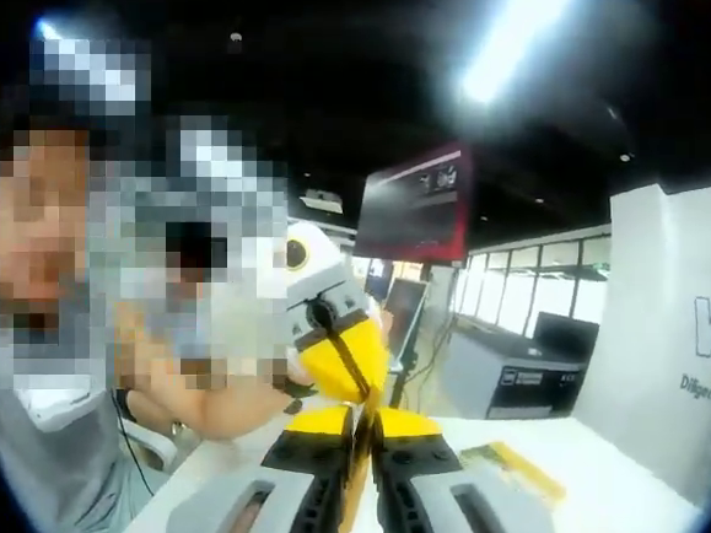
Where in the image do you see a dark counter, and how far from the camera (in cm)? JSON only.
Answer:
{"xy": [510, 375], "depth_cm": 175.8}

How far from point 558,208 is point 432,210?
10.293 ft

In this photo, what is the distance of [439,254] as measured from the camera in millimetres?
589

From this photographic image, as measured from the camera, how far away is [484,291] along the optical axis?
15.430 ft

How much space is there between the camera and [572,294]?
2663 millimetres

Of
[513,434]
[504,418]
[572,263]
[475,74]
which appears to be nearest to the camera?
[513,434]

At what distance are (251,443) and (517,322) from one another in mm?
4444

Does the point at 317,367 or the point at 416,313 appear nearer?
the point at 317,367

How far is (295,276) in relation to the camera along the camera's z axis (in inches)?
7.91

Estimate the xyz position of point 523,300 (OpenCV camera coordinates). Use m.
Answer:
(2.836, 0.532, 3.669)

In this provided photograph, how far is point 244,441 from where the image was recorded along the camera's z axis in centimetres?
37.0

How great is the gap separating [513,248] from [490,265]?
645 mm

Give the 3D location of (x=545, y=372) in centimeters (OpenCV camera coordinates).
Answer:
(176.4, 95.6, 176.0)

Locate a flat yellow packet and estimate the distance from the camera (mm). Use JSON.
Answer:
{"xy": [516, 467], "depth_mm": 326}

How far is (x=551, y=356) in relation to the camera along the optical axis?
1.94 meters

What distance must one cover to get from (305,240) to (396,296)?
0.71 meters

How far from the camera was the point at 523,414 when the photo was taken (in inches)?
70.49

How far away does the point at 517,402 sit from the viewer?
1.78 m

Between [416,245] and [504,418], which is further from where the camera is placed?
[504,418]
